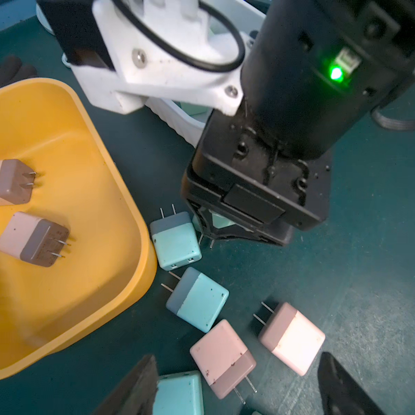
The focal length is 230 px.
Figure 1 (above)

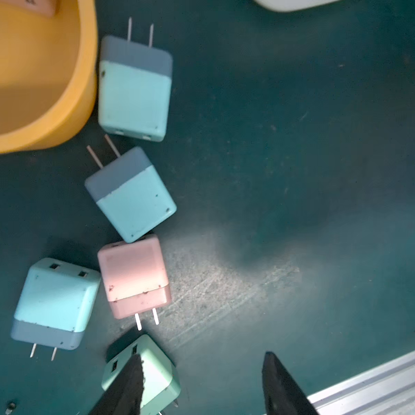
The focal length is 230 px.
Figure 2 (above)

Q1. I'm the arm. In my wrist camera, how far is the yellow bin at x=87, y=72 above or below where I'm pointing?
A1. Up: 3.8 in

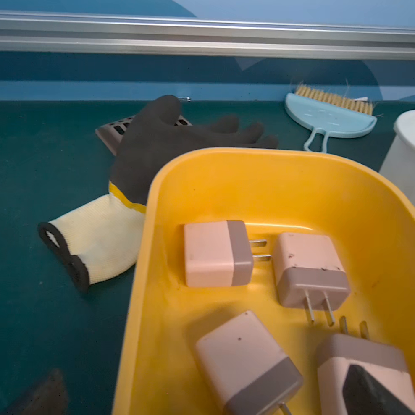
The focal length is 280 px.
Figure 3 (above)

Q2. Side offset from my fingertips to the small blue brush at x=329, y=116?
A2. Right: 6.3 in

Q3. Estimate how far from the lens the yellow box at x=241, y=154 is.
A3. Around 7.8 in

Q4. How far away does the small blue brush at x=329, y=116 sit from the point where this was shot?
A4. Around 14.2 in

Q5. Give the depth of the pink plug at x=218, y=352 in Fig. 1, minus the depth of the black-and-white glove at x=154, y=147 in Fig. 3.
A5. -2.2 in

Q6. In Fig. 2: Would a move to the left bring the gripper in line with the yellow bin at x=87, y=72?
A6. Yes

